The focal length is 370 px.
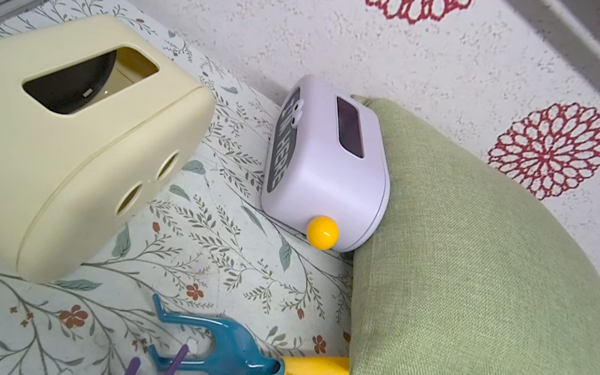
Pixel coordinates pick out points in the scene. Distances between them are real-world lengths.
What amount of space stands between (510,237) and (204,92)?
0.321 m

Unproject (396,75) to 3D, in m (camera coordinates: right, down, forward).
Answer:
(0.136, -0.149, 0.547)

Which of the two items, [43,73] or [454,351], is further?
[454,351]

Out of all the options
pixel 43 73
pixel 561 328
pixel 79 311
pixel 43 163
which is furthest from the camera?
pixel 561 328

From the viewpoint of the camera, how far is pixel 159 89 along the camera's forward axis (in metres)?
0.253

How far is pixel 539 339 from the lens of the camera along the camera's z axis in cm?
31.2

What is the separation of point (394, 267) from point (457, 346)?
7.7cm

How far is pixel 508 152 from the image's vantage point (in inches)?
23.50

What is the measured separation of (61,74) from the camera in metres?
0.225

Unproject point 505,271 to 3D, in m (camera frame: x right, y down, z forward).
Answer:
(0.183, 0.072, 0.332)

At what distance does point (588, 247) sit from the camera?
683 mm

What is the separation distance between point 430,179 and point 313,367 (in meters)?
0.229

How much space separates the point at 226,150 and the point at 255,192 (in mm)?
59

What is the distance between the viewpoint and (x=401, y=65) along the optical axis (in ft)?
1.767

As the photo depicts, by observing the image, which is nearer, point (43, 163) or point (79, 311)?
point (43, 163)

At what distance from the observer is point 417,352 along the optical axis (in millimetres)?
275

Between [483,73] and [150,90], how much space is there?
463 mm

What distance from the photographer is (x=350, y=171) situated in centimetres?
35.3

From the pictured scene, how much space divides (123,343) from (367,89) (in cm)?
45.7

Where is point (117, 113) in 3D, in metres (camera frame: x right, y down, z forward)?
(-0.110, -0.041, 0.216)

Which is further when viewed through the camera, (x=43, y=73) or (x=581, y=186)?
(x=581, y=186)

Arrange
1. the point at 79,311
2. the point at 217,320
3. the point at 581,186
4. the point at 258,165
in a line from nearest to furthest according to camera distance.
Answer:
1. the point at 79,311
2. the point at 217,320
3. the point at 258,165
4. the point at 581,186

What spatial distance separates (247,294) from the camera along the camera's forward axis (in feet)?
1.043
